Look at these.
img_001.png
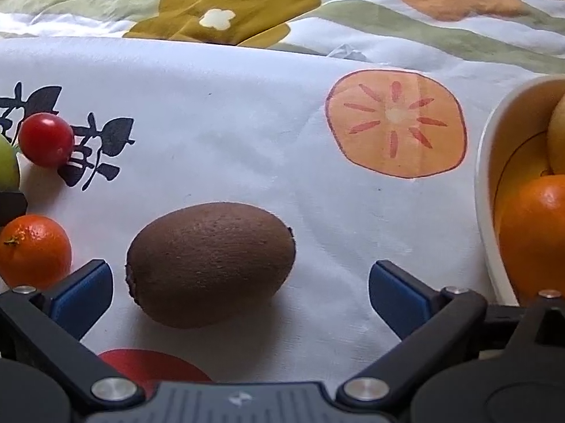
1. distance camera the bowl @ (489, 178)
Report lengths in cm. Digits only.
16.0
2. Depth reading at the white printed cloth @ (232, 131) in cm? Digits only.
23.1
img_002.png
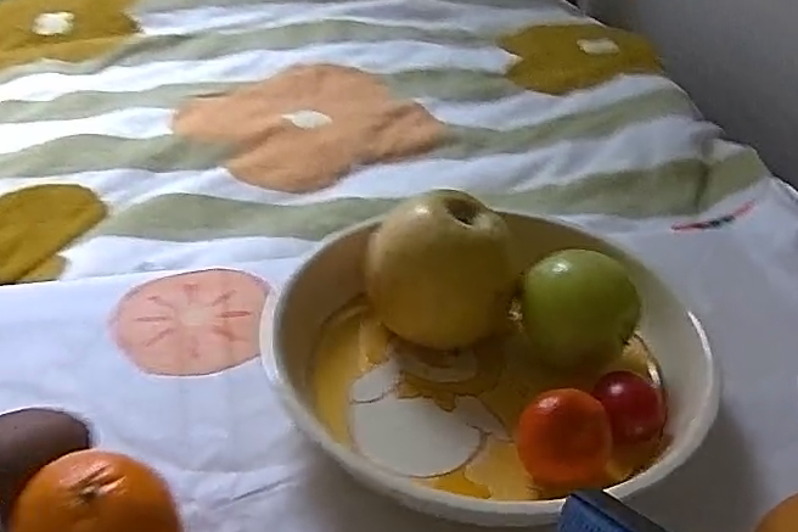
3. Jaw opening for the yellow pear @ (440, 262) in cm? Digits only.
7.0
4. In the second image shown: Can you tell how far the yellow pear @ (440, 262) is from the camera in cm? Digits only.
39.0
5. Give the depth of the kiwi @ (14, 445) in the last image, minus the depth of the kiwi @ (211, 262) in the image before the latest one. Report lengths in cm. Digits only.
18.9
